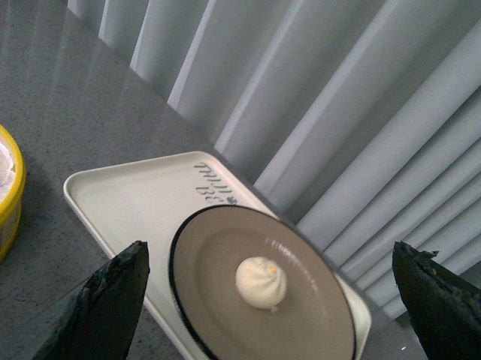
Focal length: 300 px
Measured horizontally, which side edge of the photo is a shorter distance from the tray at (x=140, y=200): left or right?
left
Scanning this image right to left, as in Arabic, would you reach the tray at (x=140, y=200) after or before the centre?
after
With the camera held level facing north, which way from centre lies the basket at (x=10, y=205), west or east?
west
